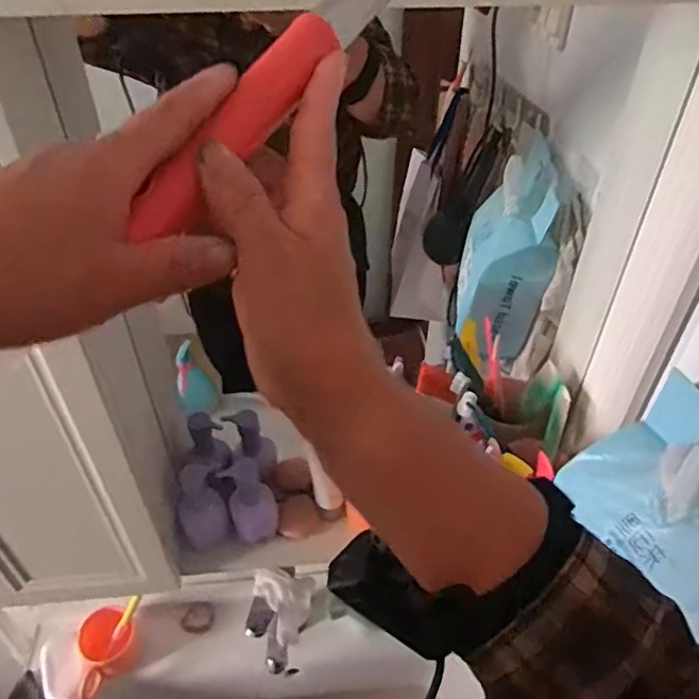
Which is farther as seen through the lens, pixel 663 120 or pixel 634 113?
pixel 634 113

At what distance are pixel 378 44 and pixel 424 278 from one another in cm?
48.0

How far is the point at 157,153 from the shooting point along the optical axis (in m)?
0.221

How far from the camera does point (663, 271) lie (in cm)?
54.5

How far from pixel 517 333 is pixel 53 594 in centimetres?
70.1

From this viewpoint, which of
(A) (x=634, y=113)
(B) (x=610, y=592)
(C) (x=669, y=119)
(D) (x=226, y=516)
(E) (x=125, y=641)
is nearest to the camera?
(B) (x=610, y=592)

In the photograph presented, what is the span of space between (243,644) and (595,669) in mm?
852

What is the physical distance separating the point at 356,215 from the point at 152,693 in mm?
861

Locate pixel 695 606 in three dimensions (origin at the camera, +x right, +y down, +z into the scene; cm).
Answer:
(25.9, 19.2, 44.9)

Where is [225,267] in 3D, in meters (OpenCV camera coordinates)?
(-0.047, -0.031, 0.227)

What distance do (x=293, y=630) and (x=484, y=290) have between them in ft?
1.749

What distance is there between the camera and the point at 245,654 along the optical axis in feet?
3.150

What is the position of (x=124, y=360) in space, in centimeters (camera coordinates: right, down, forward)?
(-26.0, 1.3, 69.3)

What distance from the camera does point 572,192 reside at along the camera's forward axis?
2.513 ft

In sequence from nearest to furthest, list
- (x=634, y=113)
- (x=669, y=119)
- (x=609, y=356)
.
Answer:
(x=669, y=119)
(x=634, y=113)
(x=609, y=356)

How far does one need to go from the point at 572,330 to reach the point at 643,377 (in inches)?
6.19

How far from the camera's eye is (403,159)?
137.3 cm

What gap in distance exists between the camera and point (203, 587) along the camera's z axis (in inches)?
38.04

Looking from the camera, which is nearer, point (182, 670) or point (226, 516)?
point (226, 516)

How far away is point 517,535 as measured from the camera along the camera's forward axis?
9.60 inches

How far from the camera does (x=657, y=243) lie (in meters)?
0.553

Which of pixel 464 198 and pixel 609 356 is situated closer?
pixel 609 356

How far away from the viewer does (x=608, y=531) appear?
513mm
